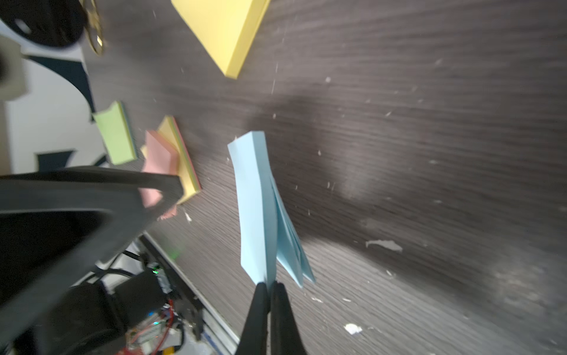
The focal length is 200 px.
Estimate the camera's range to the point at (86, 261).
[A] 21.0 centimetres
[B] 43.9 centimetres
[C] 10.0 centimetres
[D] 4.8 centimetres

[C] 10.0 centimetres

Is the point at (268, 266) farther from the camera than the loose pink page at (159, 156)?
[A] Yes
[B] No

[B] No

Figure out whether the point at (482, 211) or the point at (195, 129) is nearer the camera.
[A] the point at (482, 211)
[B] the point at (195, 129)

[A] the point at (482, 211)

